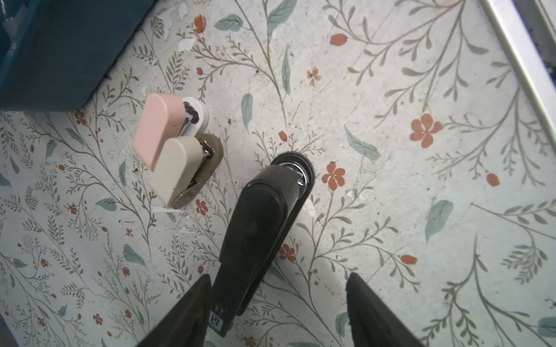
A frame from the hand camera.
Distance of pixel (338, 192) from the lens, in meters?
0.148 m
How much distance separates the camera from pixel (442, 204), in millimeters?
131 mm
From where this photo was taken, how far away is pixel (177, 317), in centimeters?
6.7 cm
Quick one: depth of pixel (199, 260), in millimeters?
195 mm
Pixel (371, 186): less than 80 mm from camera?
nope
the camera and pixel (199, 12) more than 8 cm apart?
yep
